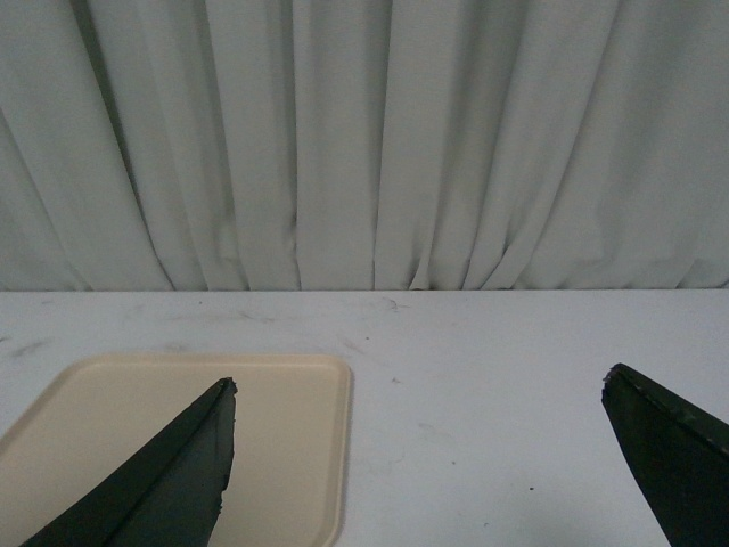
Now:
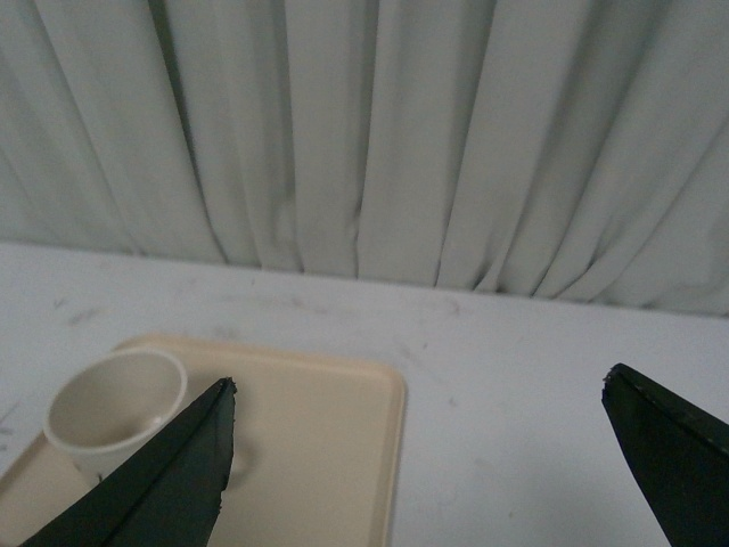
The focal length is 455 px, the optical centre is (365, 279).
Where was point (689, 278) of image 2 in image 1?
[588, 255]
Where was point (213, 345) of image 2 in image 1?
[165, 358]
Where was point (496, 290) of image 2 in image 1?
[428, 287]
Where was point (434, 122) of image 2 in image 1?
[352, 135]
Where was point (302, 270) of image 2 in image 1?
[247, 287]
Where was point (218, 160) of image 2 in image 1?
[159, 185]
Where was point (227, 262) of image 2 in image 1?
[173, 288]
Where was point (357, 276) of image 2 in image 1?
[299, 287]
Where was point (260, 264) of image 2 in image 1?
[206, 286]
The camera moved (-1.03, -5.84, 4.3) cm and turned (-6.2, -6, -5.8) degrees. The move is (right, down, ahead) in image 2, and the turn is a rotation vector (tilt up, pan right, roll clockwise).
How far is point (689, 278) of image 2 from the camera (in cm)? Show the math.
Match in image 1: (588, 255)
Lens distortion: small
With the camera's turn undone = (588, 255) rotated by (6.2, 6, 5.8) degrees = (657, 229)
Shift in y = 229 - 278 = -49 px
Pixels from centre = 229 - 279 = -50 px
Depth = (focal length * move down - pixels from centre * move ahead) / shift = (455 * (-5.84) - (-50) * 4.3) / (-49) = (-2657.2 - (-215)) / (-49) = -2442.2 / (-49) = 49.8 cm
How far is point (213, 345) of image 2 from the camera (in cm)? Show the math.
Match in image 1: (165, 358)
Lens distortion: small
With the camera's turn undone = (165, 358) rotated by (6.2, 6, 5.8) degrees = (217, 289)
Shift in y = 289 - 345 = -56 px
Pixels from centre = 289 - 279 = 10 px
Depth = (focal length * move down - pixels from centre * move ahead) / shift = (455 * (-5.84) - 10 * 4.3) / (-56) = (-2657.2 - 43) / (-56) = -2700.2 / (-56) = 48.2 cm
